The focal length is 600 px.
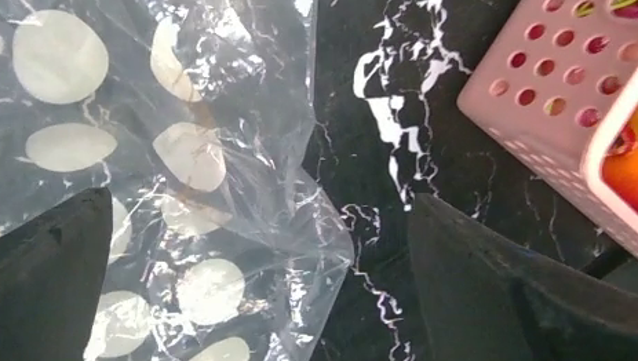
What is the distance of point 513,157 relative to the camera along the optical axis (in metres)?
0.332

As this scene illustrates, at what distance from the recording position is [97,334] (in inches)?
9.53

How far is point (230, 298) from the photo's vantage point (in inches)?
10.64

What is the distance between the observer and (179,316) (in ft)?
0.852

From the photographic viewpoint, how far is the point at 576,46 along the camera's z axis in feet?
0.808

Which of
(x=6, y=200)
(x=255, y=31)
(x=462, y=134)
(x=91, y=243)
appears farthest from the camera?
(x=462, y=134)

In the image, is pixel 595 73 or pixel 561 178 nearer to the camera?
pixel 595 73

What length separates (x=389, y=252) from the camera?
1.023 feet

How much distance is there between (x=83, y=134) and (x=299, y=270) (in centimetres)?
12.4

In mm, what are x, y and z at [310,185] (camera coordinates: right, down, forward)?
(-4, 2, 268)

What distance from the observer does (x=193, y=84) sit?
220 mm

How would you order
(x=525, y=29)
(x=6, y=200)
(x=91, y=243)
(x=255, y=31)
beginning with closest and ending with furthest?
(x=91, y=243)
(x=6, y=200)
(x=255, y=31)
(x=525, y=29)

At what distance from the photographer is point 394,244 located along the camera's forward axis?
1.022ft

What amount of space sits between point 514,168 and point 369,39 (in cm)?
12.9

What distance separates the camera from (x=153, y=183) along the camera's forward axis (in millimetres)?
228

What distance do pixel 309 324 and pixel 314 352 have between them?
19mm

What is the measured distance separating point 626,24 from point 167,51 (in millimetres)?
173

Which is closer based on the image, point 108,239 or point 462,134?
point 108,239

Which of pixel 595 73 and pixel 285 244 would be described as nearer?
pixel 595 73

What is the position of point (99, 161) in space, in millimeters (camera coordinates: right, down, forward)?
(-81, -7, 213)

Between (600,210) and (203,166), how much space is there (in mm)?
185

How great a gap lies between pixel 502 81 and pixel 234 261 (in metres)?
0.143

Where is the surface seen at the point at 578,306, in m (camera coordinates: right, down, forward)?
(0.033, 0.016, 0.082)
